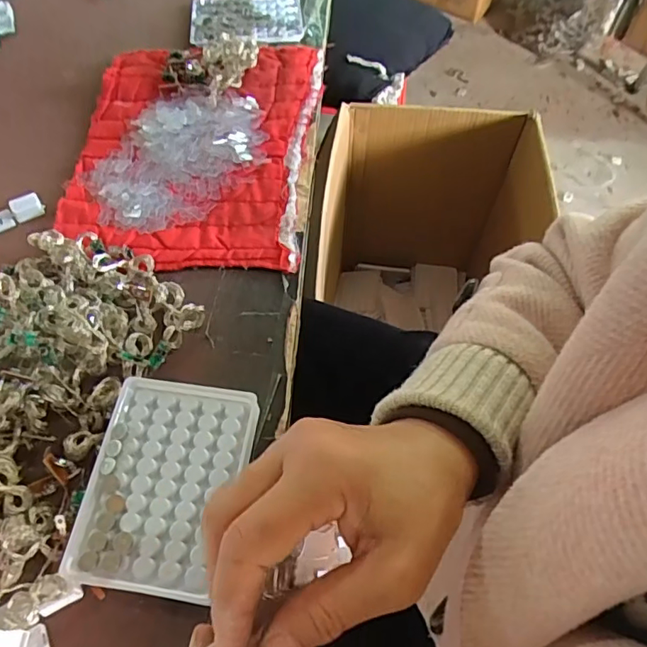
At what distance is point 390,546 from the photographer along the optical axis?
19.9 cm

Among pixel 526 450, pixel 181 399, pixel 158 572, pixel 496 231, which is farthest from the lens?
pixel 496 231

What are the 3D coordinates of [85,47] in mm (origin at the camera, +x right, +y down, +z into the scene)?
(-282, -325, 619)

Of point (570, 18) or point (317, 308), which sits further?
point (570, 18)

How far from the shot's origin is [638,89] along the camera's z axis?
5.700 feet

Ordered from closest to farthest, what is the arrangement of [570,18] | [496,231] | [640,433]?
[640,433], [496,231], [570,18]

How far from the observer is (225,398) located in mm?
361

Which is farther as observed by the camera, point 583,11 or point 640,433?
point 583,11

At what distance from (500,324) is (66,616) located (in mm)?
311

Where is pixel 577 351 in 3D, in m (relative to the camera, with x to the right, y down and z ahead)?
(0.108, 0.012, 0.229)

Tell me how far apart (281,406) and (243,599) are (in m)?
0.205

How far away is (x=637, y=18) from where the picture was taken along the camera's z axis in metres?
1.795

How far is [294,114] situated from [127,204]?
191mm

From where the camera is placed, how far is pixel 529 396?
273 mm

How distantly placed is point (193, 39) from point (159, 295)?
14.68 inches

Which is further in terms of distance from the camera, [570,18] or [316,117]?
[570,18]

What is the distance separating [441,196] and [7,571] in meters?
0.967

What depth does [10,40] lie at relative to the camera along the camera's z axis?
0.632 m

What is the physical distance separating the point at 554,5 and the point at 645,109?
0.475 meters

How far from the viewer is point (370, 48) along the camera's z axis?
41.86 inches

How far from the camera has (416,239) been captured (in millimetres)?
1168

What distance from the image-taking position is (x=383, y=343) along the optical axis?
56.6 cm

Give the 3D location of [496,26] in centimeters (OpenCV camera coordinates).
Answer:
(61.6, -106.0, 194.4)
